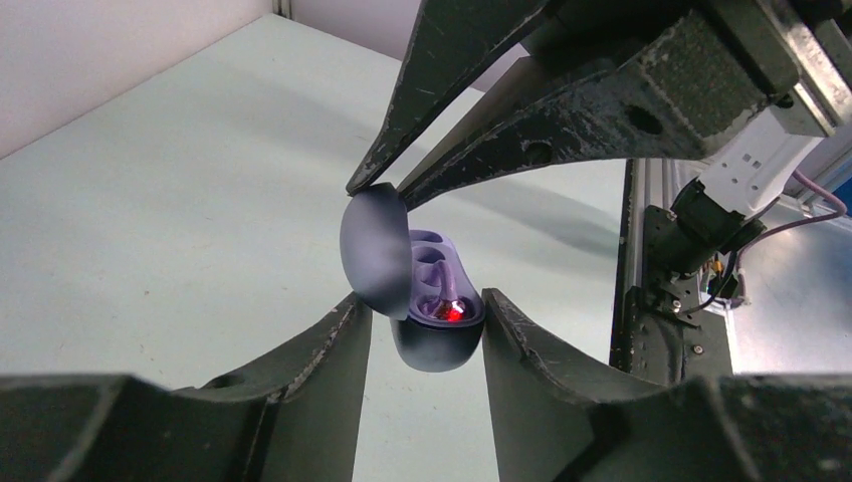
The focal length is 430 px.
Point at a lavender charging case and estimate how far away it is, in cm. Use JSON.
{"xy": [392, 255], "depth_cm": 12.2}
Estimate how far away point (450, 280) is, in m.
0.139
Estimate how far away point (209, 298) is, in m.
0.422
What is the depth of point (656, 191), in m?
0.681
